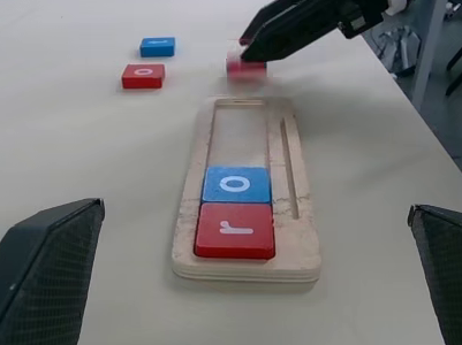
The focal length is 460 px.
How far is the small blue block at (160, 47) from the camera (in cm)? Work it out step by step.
Real span ≈ 2.9 cm
Opposite edges: (141, 47), (174, 47)
Span in the image = 174 - 141 = 33 px
Distance = focal length · real span / span in the image = 460 · 2.9 / 33 = 40.4 cm
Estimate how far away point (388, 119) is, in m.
0.29
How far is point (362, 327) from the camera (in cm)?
15.6
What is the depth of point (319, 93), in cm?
32.3
